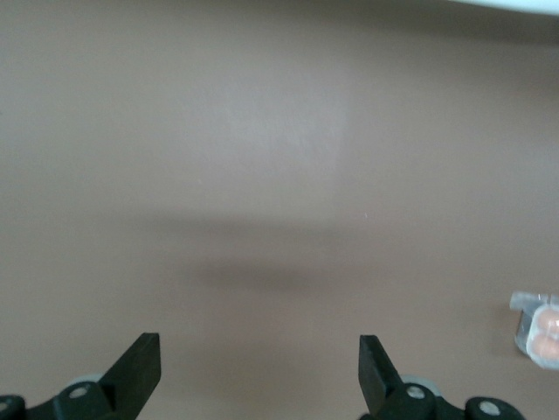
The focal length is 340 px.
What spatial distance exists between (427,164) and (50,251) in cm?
63.7

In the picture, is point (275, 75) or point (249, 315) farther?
point (249, 315)

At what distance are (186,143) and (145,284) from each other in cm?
24.4

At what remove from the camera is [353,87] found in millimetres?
539

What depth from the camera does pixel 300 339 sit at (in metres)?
0.591

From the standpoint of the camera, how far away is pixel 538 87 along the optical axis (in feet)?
1.820

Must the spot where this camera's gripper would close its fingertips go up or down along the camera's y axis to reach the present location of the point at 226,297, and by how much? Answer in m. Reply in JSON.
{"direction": "down", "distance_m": 0.080}

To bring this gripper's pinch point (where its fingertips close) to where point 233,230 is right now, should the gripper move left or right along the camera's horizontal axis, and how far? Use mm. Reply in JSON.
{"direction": "left", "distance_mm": 70}

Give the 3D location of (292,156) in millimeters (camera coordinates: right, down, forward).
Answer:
(16, -93, 549)

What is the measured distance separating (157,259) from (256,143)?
250mm

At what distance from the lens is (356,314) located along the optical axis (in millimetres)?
592

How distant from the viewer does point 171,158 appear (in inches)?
21.19

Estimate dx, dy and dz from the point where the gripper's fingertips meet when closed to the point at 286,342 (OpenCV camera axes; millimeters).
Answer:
(19, 163, 426)

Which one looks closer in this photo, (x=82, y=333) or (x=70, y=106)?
(x=70, y=106)

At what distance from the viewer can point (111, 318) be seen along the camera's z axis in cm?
56.8

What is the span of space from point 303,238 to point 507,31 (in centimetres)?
46.7

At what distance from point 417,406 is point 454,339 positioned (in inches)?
23.86

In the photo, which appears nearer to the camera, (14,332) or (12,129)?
(12,129)

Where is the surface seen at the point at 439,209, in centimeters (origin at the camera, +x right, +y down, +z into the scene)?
(26.9, -0.7, 57.5)

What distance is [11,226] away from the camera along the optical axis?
1.763ft

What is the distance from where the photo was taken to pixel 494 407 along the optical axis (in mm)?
94

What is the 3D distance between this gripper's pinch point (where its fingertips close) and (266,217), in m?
0.400

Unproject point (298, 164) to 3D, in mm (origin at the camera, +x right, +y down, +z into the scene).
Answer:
(26, -81, 551)

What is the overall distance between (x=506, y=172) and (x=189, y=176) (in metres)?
0.531

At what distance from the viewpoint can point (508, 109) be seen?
0.558 metres
